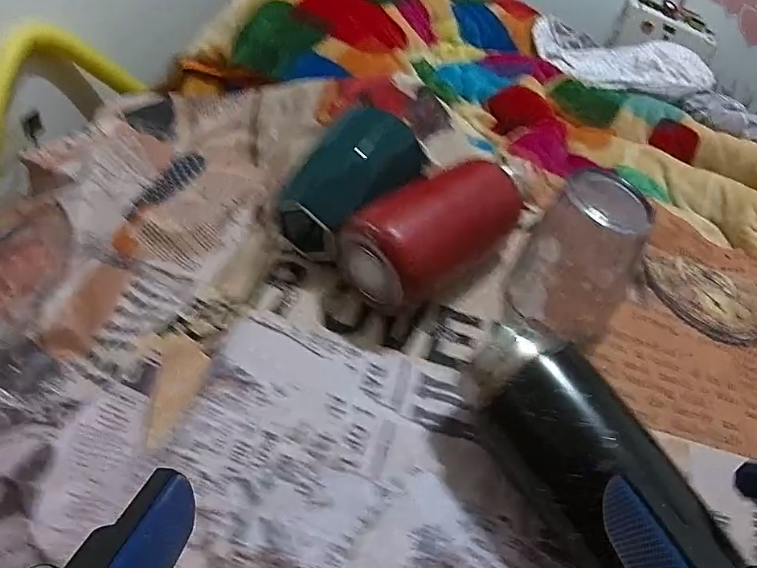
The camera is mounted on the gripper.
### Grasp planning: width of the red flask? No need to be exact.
Approximately 2 inches.

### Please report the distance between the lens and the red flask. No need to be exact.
10 inches from the camera.

